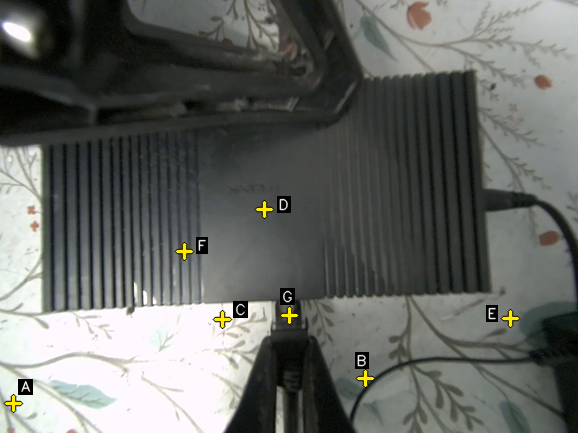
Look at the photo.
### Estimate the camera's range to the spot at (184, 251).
Maybe 0.08 m.

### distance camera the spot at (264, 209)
Looks like 0.08 m.

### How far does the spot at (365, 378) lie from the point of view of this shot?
Estimated at 0.10 m.

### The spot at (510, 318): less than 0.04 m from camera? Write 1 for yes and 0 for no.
0

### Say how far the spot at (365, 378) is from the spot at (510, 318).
I get 0.06 m.

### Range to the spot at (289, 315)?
The camera is 0.10 m from the spot at (289, 315).

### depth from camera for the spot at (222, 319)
Roughly 0.10 m.

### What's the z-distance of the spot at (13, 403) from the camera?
Close to 0.11 m.

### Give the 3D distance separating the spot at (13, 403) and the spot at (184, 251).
I'd say 0.11 m.

